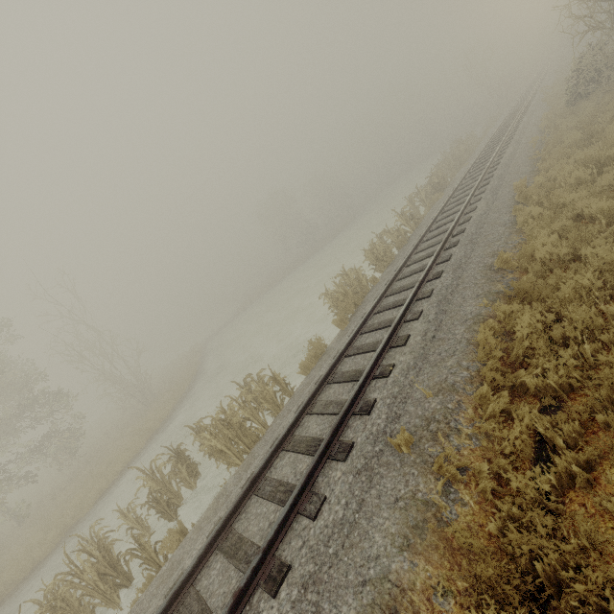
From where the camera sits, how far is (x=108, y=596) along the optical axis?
7164 millimetres

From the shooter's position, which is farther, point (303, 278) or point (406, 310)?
point (303, 278)

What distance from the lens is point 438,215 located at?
47.3 feet

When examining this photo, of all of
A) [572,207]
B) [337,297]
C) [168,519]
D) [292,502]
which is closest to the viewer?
[292,502]

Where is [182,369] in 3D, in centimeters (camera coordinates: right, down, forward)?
(-1281, 648, 3166)

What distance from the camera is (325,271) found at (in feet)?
97.2

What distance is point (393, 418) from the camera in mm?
5465

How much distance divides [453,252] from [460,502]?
25.3 feet

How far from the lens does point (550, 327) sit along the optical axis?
225 inches

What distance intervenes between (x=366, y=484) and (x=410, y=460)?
0.77 meters

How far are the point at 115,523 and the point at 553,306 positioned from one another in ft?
51.4

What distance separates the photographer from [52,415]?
1964 centimetres

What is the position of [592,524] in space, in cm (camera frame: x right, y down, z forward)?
(297, 226, 319)

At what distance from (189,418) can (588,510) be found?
17.2 m

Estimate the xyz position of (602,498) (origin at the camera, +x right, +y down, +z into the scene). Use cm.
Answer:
(318, 206, 330)

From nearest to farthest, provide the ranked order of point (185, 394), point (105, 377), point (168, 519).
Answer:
point (168, 519)
point (185, 394)
point (105, 377)

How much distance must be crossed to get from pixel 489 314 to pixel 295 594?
19.3 feet

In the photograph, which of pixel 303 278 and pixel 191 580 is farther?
pixel 303 278

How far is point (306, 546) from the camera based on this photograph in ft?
14.2

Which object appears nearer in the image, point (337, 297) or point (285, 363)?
point (337, 297)

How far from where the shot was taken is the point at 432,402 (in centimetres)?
526

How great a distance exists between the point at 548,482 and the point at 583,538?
0.64m
